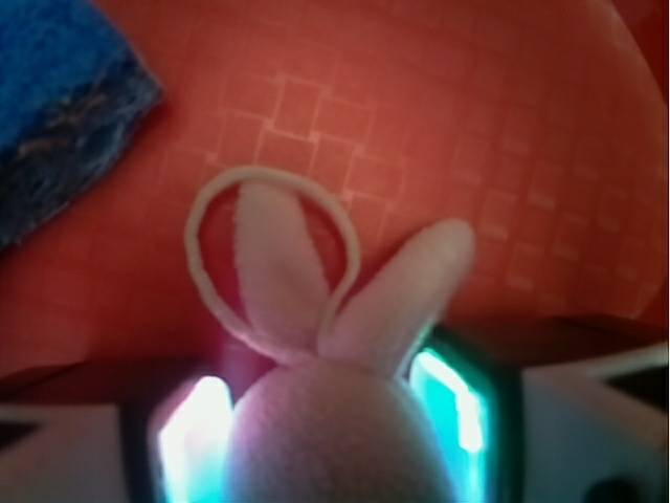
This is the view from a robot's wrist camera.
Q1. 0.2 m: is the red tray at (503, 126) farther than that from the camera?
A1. no

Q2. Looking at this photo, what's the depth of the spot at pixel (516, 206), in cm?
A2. 8.1

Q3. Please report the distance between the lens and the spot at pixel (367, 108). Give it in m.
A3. 0.077

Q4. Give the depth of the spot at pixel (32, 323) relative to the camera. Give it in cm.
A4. 7.4

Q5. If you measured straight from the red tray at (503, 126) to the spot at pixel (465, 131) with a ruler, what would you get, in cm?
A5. 1.0

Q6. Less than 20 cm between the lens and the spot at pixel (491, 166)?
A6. yes

